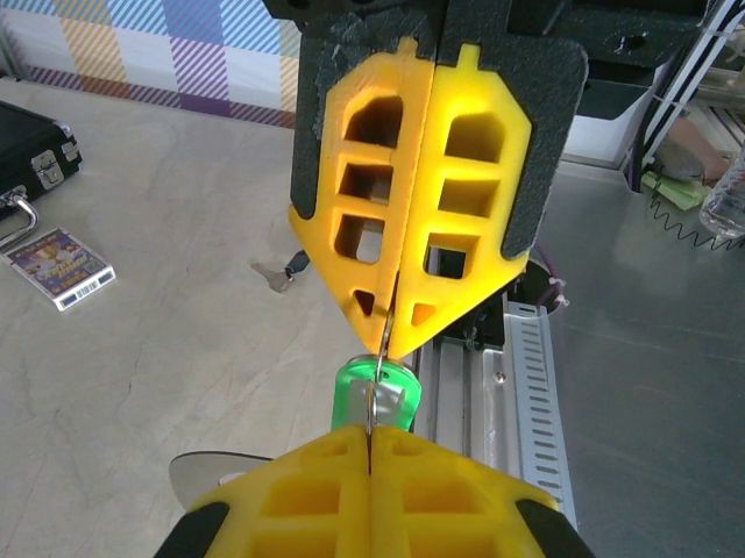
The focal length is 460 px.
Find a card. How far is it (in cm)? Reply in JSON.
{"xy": [61, 265], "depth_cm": 44.2}
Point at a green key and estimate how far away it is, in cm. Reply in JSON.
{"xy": [375, 395], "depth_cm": 10.3}
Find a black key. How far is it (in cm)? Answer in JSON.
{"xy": [283, 277], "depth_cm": 48.6}
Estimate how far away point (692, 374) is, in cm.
45.7
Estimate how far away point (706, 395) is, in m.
0.442
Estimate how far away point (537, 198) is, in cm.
8.8
